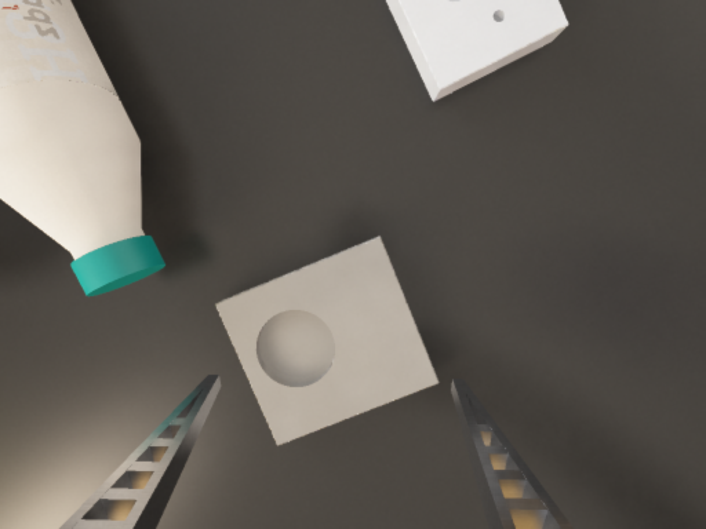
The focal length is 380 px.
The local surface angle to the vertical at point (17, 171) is 66 deg.
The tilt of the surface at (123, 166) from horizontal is 80 deg.
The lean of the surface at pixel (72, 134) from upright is 44 deg.
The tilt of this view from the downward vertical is 5 deg.
